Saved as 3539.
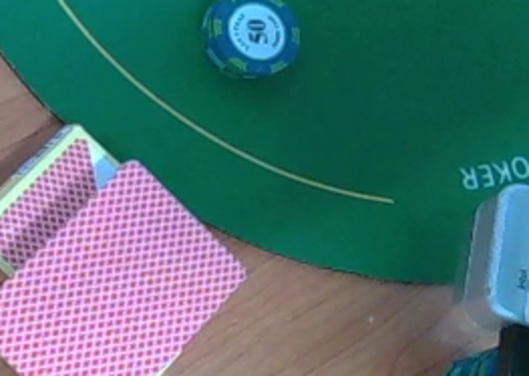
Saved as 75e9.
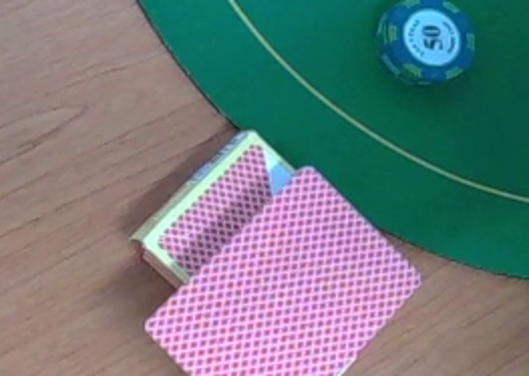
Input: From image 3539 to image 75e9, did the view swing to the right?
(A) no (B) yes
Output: (A) no
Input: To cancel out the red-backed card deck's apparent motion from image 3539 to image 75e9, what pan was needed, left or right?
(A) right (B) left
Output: (A) right
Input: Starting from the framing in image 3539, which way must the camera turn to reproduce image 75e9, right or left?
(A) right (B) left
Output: (B) left
